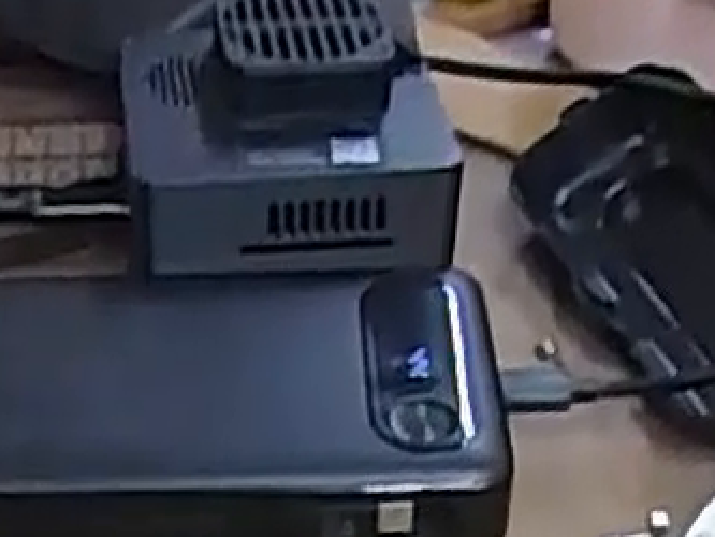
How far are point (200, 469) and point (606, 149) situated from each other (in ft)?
0.499

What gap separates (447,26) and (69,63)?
0.110 m

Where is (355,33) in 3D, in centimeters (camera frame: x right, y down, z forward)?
(-0.1, -5.4, 37.2)

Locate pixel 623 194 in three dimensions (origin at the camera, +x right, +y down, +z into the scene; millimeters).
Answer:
(66, -18, 410)

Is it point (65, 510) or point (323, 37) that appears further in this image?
point (323, 37)

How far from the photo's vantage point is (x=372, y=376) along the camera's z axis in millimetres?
326

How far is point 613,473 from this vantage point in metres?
0.344

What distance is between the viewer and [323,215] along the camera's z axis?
0.360 meters

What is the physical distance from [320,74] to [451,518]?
0.354 ft

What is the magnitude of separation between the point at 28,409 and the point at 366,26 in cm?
11.9

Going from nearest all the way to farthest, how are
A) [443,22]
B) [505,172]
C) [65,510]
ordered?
[65,510], [505,172], [443,22]

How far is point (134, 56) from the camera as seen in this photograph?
390 mm

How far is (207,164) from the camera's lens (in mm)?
358

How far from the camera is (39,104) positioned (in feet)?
1.465

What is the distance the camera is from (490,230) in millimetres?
413

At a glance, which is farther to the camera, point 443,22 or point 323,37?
point 443,22

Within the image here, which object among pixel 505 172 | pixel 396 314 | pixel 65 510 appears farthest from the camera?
pixel 505 172

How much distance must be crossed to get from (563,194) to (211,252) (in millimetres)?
98

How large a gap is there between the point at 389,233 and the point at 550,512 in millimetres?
74

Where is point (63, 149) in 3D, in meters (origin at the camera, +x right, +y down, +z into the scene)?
(-0.076, -0.031, 0.415)

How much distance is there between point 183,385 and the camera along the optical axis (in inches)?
12.86

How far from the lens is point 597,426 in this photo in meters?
0.353

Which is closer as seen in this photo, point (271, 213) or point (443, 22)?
point (271, 213)
